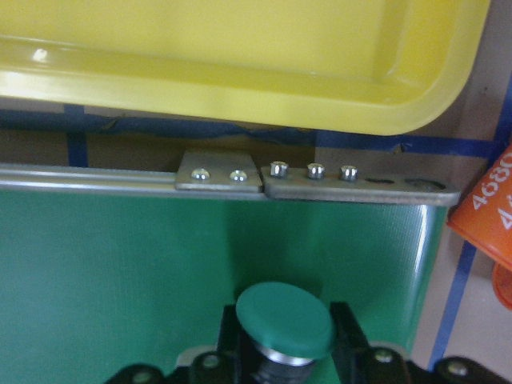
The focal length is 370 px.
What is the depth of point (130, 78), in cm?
16.2
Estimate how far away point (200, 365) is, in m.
0.110
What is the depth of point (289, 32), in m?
0.185
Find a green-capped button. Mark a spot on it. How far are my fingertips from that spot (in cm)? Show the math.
Where the fingertips would meet: pixel (284, 326), depth ≈ 16.0 cm
Green-capped button: pixel (285, 319), depth ≈ 13.3 cm
Ahead = object depth − fingertip depth = 13.3 − 16.0 = -2.7 cm
Right of the fingertips ≈ -0.2 cm
Down from the fingertips ≈ -1.2 cm
Total distance = √(ahead² + right² + down²) = √((-2.7)² + (-0.2)² + (-1.2)²) = 3.0 cm
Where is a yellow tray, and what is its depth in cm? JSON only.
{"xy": [378, 67], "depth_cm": 19.3}
